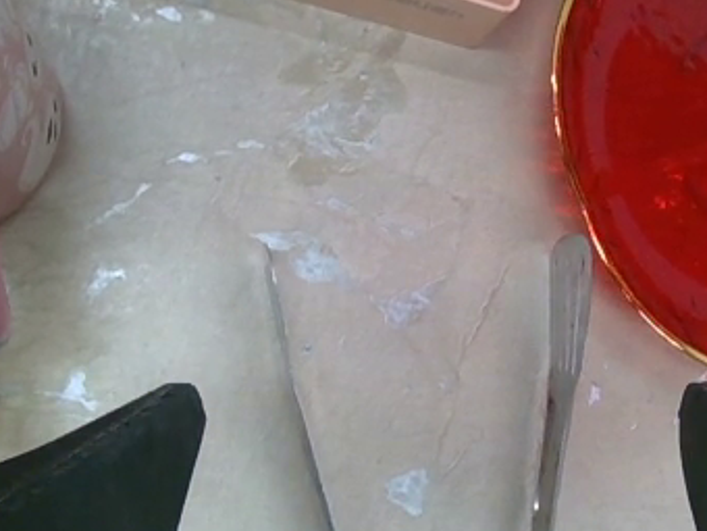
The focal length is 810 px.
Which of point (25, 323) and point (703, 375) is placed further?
point (703, 375)

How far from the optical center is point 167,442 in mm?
137

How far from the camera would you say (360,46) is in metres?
0.318

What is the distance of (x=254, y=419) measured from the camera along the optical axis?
0.301 meters

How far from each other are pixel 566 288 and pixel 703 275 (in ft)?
0.210

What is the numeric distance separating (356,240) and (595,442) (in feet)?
0.420

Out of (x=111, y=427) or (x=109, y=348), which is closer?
(x=111, y=427)

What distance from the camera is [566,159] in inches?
11.69

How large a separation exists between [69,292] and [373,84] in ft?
0.436

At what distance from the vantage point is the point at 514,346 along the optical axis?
31.9 centimetres

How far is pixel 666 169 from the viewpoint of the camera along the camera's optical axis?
0.333 meters

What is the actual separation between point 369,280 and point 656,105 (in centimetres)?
14.6

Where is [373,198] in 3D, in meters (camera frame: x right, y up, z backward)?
(0.008, 0.026, -0.314)

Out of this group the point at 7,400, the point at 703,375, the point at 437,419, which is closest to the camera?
the point at 7,400

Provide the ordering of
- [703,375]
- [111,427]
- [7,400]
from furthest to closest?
1. [703,375]
2. [7,400]
3. [111,427]

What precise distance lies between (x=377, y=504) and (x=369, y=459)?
1.7 centimetres

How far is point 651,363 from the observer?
32.8cm

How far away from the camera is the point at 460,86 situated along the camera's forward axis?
1.061 ft

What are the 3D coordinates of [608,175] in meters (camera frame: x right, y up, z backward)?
(0.104, 0.037, -0.320)

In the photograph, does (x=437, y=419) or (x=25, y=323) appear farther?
(x=437, y=419)

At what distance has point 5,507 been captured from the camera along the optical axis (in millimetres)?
94

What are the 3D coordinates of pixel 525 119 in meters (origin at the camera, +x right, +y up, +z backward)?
(0.071, 0.060, -0.327)
